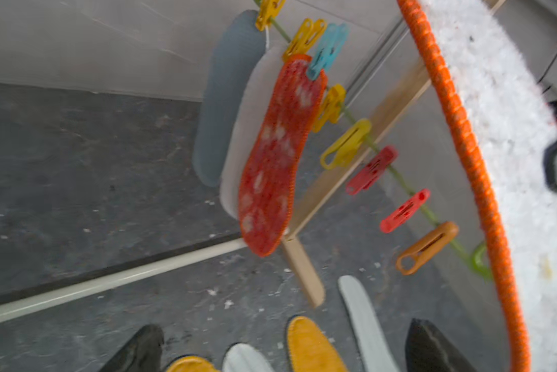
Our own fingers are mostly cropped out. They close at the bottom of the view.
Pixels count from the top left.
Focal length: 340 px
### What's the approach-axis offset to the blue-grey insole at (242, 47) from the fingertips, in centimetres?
34.5 centimetres

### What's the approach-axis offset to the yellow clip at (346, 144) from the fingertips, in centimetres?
22.7 centimetres

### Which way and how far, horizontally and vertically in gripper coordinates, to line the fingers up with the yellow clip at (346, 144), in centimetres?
5.6 centimetres right; 4.9 centimetres down

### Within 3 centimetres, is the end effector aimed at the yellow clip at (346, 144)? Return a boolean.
false

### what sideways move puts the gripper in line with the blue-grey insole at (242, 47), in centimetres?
5.2 centimetres left

